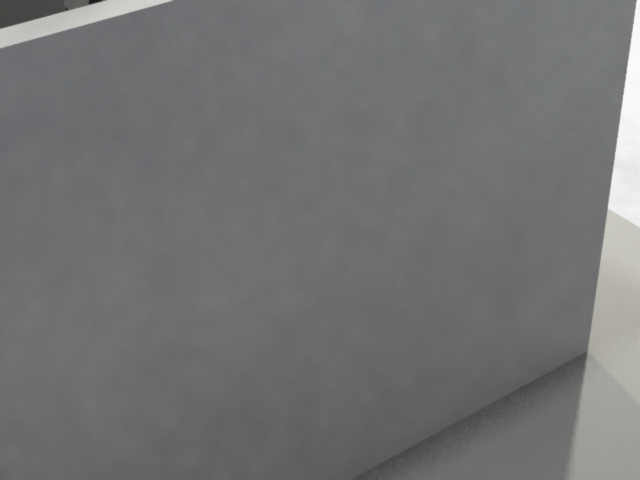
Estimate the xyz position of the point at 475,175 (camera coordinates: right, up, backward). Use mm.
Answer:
(57, 24, -415)

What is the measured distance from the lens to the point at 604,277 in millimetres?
565

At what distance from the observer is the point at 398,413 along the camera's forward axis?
1.493ft

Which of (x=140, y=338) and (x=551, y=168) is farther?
(x=551, y=168)

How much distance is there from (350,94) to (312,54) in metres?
0.02

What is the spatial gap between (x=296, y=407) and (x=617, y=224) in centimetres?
26.1

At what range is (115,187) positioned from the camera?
32.4 centimetres

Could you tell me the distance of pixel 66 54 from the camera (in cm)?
29.5

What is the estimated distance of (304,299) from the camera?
0.39 metres

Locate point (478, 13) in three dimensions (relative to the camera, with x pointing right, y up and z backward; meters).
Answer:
(0.053, 0.076, -0.377)

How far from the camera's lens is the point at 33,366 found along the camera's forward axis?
1.103 feet

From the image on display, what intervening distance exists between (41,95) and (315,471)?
206 millimetres

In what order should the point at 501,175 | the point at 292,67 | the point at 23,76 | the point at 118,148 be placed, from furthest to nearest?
the point at 501,175, the point at 292,67, the point at 118,148, the point at 23,76

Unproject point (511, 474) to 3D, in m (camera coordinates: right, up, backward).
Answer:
(0.078, -0.095, -0.457)

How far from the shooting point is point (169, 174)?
0.33 metres

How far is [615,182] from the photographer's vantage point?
221.9 centimetres

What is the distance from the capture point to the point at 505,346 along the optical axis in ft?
1.57

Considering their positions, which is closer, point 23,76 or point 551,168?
point 23,76

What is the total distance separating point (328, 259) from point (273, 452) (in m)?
0.08

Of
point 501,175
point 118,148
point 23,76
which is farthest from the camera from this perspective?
point 501,175

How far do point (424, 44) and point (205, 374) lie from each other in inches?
5.18

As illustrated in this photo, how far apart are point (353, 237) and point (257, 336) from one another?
48 millimetres
